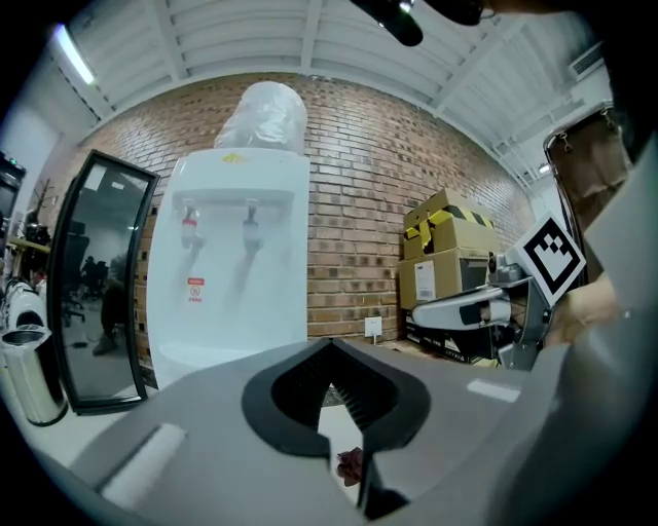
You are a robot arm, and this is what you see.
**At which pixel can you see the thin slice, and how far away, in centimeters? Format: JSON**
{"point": null, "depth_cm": null}

**Taking 120 centimetres as the threshold, is the surface at (388, 249) beyond it from the camera? Format: JSON**
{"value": false}

**From where this photo was taken, how far away is the dispenser? (in centimeters) Format: JSON**
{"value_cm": 25.0}

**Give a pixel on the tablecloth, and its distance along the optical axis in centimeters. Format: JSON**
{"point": null, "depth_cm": null}

**what's the real distance the surface at (401, 286) to the surface at (396, 259)
(in centimeters) Format: JSON**
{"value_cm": 14.1}

